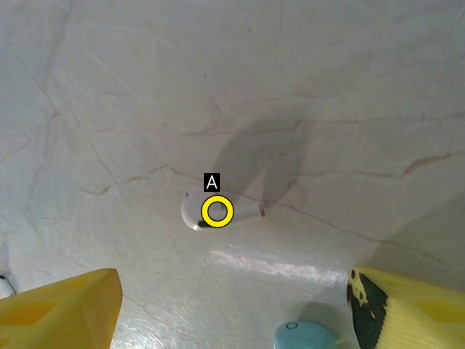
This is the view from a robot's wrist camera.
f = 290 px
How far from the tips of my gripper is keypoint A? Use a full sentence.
The distance from the fingertips to keypoint A is 2.5 cm.

